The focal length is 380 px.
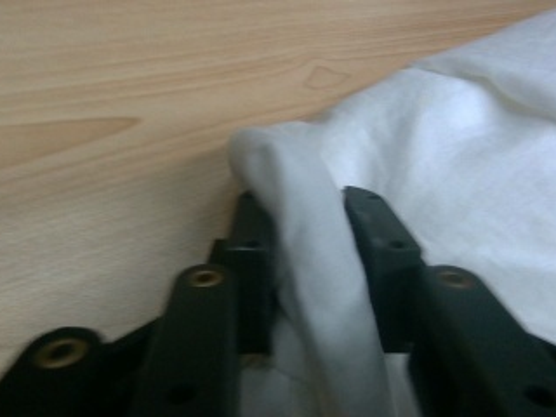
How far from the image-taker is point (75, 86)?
12.1cm

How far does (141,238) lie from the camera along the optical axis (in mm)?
104

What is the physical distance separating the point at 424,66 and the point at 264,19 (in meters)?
0.072

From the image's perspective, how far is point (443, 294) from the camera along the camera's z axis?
2.63 inches

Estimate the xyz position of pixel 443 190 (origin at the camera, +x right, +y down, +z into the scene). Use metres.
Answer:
(0.056, -0.006, 0.128)

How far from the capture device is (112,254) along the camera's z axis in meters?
0.100

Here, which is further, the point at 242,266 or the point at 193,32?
the point at 193,32

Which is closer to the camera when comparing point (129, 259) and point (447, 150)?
point (129, 259)

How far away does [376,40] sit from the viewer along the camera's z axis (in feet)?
0.549

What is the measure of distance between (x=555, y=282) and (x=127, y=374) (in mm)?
121

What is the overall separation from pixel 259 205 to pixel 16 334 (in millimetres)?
65

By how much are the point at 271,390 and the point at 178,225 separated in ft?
0.170

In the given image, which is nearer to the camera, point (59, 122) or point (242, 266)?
point (242, 266)

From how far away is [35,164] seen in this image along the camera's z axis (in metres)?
0.107

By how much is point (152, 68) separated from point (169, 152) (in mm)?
36

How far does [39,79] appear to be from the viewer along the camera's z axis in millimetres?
120

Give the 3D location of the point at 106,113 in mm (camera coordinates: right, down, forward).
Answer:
(-55, -30, 120)

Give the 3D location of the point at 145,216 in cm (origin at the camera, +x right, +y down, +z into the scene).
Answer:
(-3.8, 0.2, 10.7)

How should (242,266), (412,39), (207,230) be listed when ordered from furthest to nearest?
(412,39)
(207,230)
(242,266)

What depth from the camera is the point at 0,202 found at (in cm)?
10.0

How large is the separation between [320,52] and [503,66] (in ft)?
0.280

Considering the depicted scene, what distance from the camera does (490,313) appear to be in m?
0.063

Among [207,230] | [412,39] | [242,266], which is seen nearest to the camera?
[242,266]
